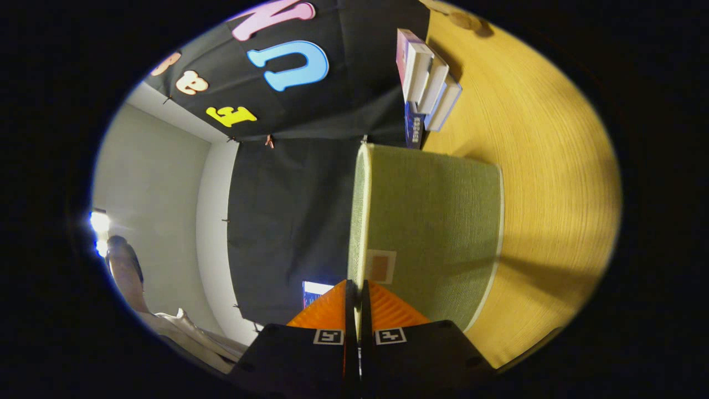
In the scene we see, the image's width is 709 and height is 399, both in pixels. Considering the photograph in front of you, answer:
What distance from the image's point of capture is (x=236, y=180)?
1283 mm

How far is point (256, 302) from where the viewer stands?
1.178 meters

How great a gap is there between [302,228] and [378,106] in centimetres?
91.7

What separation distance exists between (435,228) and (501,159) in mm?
144

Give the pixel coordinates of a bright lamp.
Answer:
(99, 221)

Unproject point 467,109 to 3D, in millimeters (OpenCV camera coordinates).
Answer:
(185, -191, 226)

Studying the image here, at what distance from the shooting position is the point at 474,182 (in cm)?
14.9

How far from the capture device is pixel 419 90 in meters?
0.263

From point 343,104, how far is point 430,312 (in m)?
0.941

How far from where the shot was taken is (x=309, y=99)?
0.718m

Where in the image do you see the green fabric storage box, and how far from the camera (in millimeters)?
[437,221], 142 millimeters

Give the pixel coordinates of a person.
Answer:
[124, 266]

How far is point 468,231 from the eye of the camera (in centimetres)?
14.7

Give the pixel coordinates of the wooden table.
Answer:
[548,183]

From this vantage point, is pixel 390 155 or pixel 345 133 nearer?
pixel 390 155

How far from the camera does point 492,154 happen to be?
183 millimetres

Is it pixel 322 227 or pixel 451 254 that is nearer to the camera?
pixel 451 254

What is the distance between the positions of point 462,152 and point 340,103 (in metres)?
0.729

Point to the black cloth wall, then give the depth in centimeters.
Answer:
(288, 216), 113.0 centimeters

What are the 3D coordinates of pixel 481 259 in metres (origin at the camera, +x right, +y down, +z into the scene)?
(0.126, 0.062, 0.150)

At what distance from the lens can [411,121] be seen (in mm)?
390

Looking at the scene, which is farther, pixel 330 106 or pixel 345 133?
pixel 345 133
